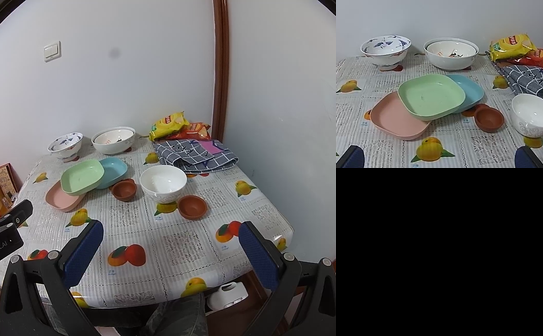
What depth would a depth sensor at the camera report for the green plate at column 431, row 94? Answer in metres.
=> It's 0.450 m away.
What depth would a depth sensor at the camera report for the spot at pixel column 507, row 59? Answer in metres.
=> It's 0.687 m away.
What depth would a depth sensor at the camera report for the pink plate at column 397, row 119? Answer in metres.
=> It's 0.414 m away.
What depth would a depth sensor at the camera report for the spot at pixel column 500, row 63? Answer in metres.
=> It's 0.678 m away.
